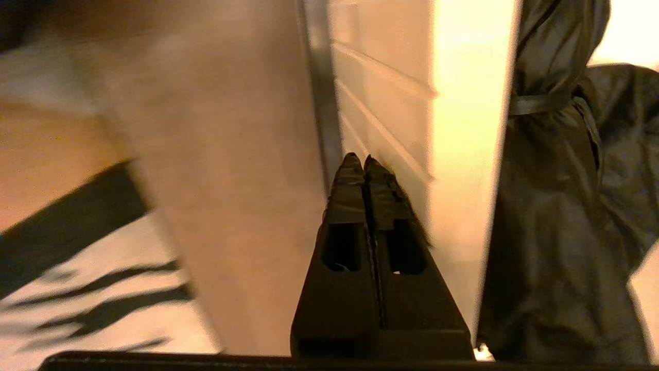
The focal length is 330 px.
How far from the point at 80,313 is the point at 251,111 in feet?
1.503

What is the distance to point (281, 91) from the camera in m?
0.480

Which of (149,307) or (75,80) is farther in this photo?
(149,307)

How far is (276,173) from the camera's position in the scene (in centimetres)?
53.2

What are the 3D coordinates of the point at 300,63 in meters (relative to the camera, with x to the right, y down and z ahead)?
(-0.042, -0.174, 0.469)

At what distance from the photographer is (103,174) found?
1.540ft

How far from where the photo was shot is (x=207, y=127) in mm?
478

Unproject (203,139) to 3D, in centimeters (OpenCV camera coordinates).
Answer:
(-18.6, -6.8, 48.4)

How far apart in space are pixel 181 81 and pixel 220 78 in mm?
50

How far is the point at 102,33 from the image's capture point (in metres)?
0.399

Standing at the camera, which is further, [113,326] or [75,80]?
[113,326]

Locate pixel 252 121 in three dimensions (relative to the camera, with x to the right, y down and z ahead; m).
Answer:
(-0.115, -0.096, 0.489)

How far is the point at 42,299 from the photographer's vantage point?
53.8 centimetres

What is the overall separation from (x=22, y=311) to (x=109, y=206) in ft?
0.829

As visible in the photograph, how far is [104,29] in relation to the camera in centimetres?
39.8

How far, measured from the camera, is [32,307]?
54.1 centimetres

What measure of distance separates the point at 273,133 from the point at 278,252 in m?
0.220

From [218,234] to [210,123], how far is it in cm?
18.8

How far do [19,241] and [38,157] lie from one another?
0.144 m

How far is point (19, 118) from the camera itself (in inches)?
16.39
